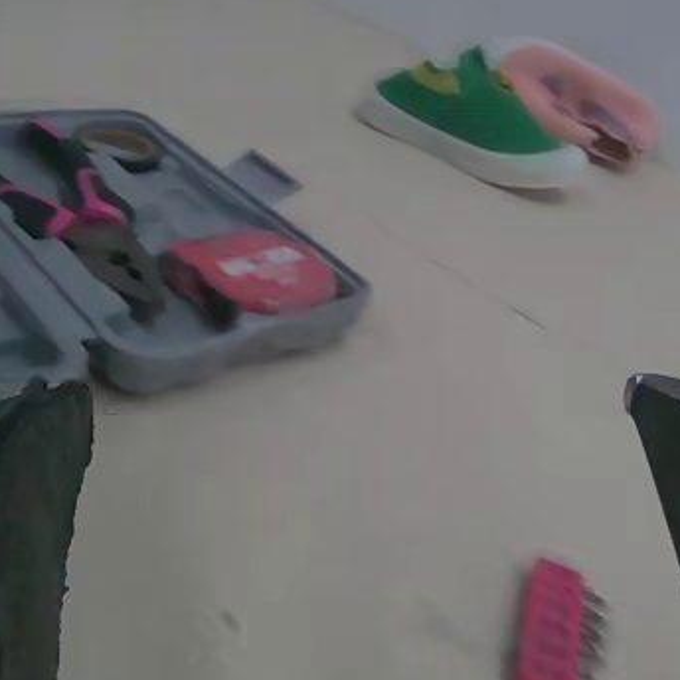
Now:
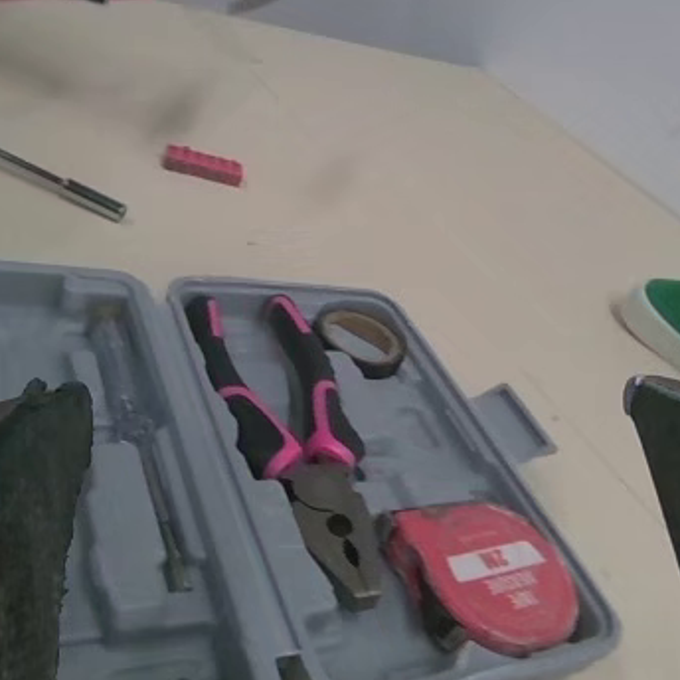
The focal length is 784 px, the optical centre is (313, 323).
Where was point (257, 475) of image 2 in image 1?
[37, 237]
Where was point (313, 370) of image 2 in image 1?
[75, 165]
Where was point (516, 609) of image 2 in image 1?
[283, 286]
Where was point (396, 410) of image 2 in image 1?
[162, 192]
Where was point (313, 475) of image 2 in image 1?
[90, 232]
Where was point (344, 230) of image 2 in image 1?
[90, 81]
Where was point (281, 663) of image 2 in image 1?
[86, 343]
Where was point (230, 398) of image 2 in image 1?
[0, 193]
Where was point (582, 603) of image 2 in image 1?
[338, 277]
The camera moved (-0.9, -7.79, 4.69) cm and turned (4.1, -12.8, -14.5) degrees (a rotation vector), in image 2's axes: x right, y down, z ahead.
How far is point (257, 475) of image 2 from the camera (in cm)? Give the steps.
Match in image 1: (37, 237)
Lens distortion: small
Corrected for the turn = (37, 237) rotated by (-4.1, 12.8, 14.5) degrees = (243, 255)
Shift in y = 255 - 475 = -220 px
Pixels from centre = 255 - 323 = -68 px
Depth = (focal length * move down - pixels from centre * move ahead) / shift = (784 * (-7.79) - (-68) * 4.69) / (-220) = (-6107.36 - (-318.92)) / (-220) = -5788.44 / (-220) = 26.3 cm
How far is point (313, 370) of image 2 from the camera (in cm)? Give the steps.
Match in image 1: (75, 165)
Lens distortion: small
Corrected for the turn = (75, 165) rotated by (-4.1, 12.8, 14.5) degrees = (294, 197)
Shift in y = 197 - 370 = -173 px
Pixels from centre = 197 - 323 = -126 px
Depth = (focal length * move down - pixels from centre * move ahead) / shift = (784 * (-7.79) - (-126) * 4.69) / (-173) = (-6107.36 - (-590.94)) / (-173) = -5516.42 / (-173) = 31.9 cm
